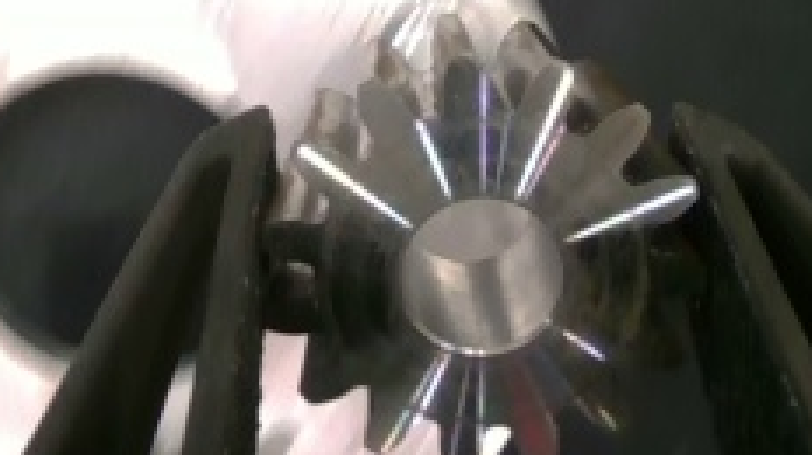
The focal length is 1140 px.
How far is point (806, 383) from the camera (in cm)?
8.4
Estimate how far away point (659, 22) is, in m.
0.17
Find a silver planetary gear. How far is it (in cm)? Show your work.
Location: (460, 229)
Endpoints: (403, 436), (542, 33)
Size in pixels = sqrt((542 - 403)^2 + (436 - 33)^2) = 426 px
Real size: about 4.1 cm
Distance = focal length * real size / size in pixels = 1140 * 4.1 / 426 = 11.0 cm
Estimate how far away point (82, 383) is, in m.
0.09
